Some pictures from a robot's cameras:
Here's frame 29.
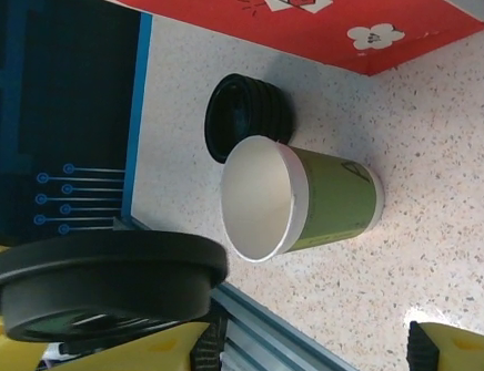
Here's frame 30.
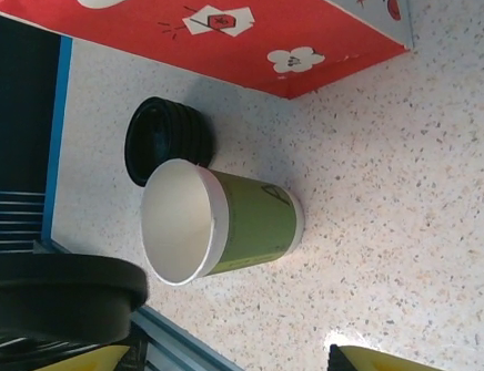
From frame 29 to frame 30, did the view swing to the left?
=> no
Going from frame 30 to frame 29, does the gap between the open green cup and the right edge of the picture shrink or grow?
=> shrink
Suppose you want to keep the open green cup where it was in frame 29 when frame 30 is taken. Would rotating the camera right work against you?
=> yes
